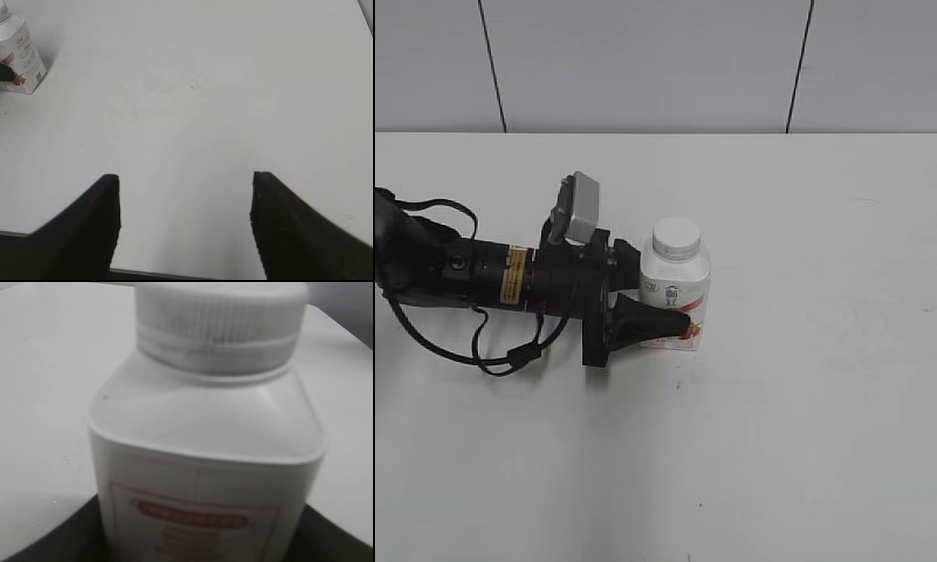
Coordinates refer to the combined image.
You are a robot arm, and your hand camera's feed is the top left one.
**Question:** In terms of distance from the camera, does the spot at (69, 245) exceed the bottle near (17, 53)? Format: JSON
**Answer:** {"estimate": false}

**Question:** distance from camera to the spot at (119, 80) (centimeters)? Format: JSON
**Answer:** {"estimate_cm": 48.8}

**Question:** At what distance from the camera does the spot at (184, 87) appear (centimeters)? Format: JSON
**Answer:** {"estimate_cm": 48.2}

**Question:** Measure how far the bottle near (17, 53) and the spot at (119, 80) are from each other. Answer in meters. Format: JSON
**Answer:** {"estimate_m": 0.142}

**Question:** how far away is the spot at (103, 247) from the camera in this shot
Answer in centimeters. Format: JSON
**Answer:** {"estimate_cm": 10.1}

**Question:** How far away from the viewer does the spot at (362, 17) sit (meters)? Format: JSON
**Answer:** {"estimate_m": 0.607}

